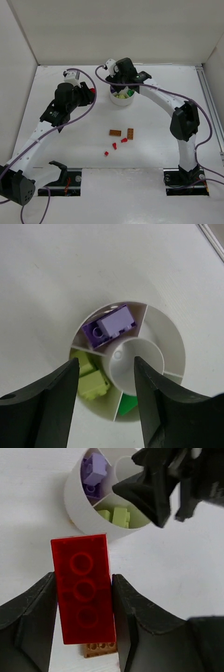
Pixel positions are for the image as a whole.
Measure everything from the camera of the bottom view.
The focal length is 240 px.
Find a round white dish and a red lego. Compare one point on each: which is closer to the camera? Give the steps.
Round white dish: pixel (74, 503), depth: about 36.0 cm
Red lego: pixel (84, 589), depth: about 13.9 cm
Compare the depths: 13.9 < 36.0
Closer to the camera: red lego
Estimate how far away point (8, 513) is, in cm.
37.2
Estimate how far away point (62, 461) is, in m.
0.434
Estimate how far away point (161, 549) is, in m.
0.493
